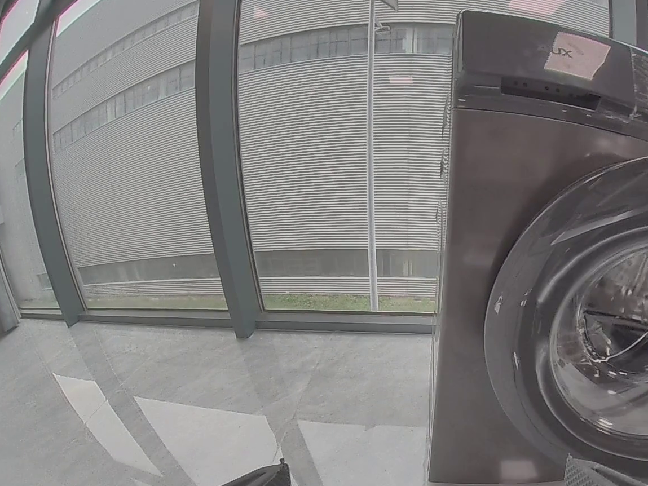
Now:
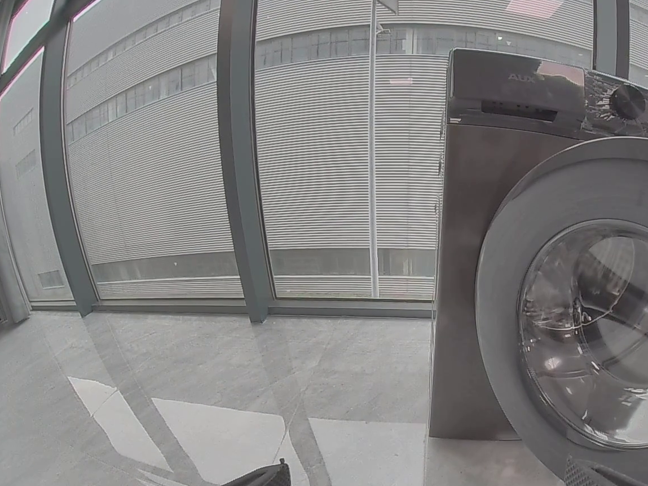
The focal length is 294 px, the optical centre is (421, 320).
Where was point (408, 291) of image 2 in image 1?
[407, 304]
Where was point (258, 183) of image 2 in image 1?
[242, 188]
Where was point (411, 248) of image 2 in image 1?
[412, 250]
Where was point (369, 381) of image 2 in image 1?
[362, 410]
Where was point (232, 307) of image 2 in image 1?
[218, 320]
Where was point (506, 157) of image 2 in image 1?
[533, 154]
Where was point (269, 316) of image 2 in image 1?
[256, 331]
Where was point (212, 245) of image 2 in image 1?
[197, 253]
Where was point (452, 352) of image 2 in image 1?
[457, 397]
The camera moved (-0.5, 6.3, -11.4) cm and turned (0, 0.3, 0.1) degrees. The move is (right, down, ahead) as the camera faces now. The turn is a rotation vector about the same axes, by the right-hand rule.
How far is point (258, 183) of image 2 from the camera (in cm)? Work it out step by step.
Match in image 1: (242, 188)
Lens distortion: too large to triangulate
Depth by eye ≈ 110.9 cm
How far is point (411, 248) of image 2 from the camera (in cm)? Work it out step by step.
Match in image 1: (412, 250)
Lens distortion: small
Corrected for the turn = (412, 250) rotated by (0, -0.3, -0.1) degrees = (410, 250)
Parallax in y = 250 − 248 = 2 px, too small to triangulate
Depth by eye ≈ 126.3 cm
